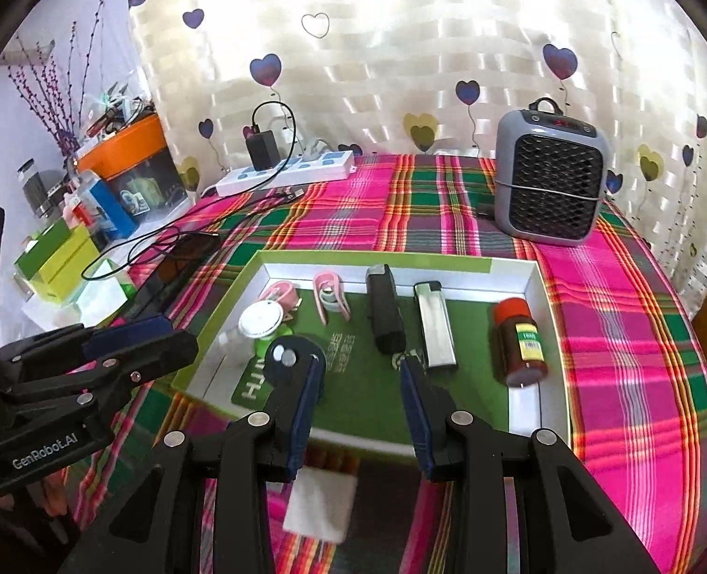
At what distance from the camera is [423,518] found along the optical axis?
11.3 centimetres

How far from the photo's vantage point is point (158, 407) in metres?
0.184

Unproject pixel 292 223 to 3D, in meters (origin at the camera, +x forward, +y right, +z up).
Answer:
(0.343, -0.075, 0.079)

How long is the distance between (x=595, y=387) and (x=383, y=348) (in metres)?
0.159

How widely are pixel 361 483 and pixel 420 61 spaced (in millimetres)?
521

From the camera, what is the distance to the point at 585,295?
7.65 inches

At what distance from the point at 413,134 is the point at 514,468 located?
502 mm

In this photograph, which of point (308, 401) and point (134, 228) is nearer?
point (308, 401)

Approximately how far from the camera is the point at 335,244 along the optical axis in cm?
29.9

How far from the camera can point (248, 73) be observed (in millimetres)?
398

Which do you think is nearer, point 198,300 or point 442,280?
point 442,280

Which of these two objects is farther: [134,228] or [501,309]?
[134,228]

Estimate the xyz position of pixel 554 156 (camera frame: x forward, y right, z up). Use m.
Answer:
(0.186, 0.174, 0.115)

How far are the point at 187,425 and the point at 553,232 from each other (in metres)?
0.361

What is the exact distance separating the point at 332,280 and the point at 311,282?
3.4cm

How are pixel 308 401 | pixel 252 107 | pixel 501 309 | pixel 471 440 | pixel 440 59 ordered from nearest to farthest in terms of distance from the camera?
pixel 471 440 < pixel 308 401 < pixel 501 309 < pixel 440 59 < pixel 252 107

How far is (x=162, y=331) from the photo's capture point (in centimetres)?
14.1

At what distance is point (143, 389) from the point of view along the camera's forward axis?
0.648 ft

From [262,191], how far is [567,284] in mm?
452

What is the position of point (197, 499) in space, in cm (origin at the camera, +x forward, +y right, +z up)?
(5.4, -4.4, -5.9)

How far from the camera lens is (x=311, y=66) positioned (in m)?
0.375

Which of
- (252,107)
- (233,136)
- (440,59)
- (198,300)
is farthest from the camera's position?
(233,136)

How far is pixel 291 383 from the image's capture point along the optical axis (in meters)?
0.096
